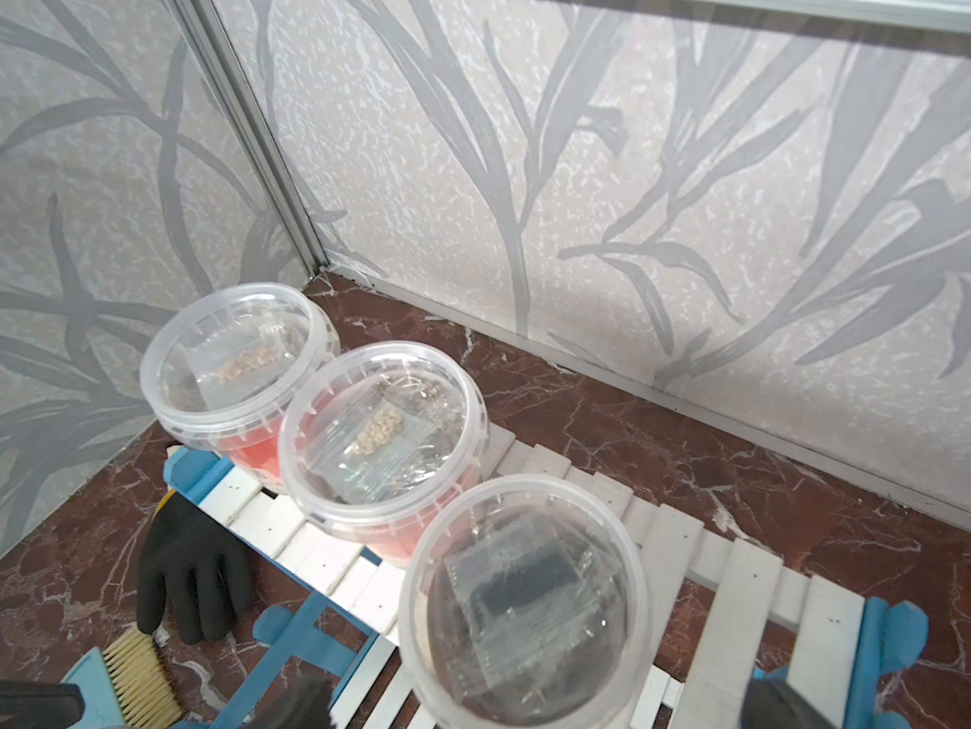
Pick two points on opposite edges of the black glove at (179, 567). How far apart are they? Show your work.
Physical size ≈ 11.9 cm
Opposite edges: (140, 558), (252, 585)
Size in the image = sqrt((252 - 140)^2 + (585 - 558)^2) = 115 px
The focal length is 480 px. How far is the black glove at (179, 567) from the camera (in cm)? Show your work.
Depth = focal length * physical size / size in the image = 480 * 11.9 / 115 = 49.7 cm
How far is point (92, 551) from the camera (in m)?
0.519
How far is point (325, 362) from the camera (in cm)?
18.5
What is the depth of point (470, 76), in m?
0.457
